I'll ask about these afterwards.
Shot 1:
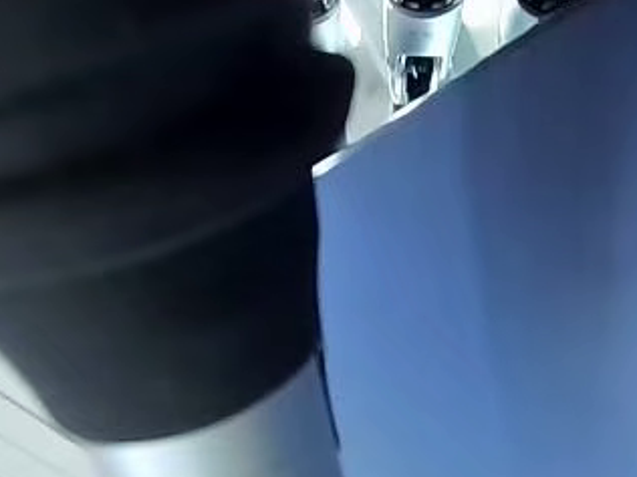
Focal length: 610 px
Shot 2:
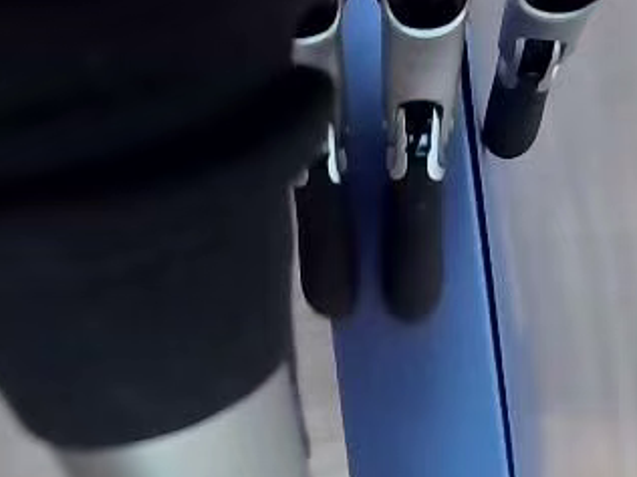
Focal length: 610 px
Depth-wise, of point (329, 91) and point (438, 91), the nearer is point (329, 91).
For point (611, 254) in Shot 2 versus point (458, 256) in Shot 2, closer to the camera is point (458, 256) in Shot 2.
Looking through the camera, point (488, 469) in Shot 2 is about 11.7 centimetres away.
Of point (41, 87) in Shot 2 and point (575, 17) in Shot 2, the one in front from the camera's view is point (41, 87) in Shot 2.
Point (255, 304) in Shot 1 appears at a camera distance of 6.2 centimetres.
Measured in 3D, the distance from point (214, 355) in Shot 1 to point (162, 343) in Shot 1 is 0.5 centimetres.
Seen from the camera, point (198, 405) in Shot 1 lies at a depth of 6.4 centimetres.
